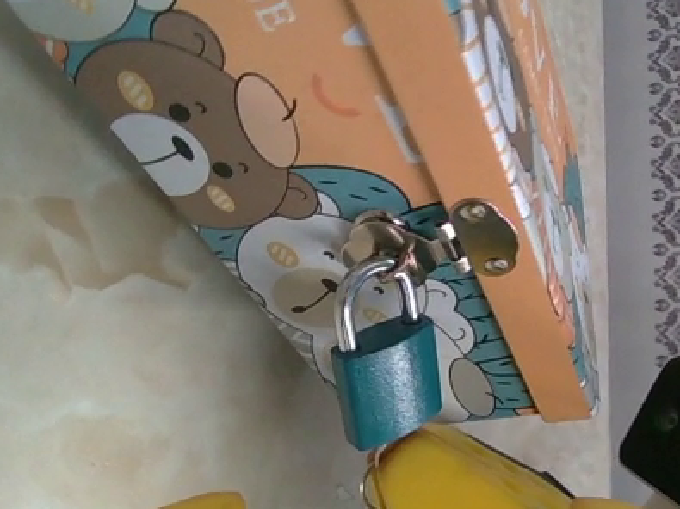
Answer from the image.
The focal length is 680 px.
farther from lens, the orange cartoon box at (381, 21) or the small teal padlock at (388, 372): small teal padlock
range to the surface at (601, 71) (mm): 673
camera-to-surface at (661, 334) distance (mm): 686
depth of the surface at (112, 447) (mm): 162
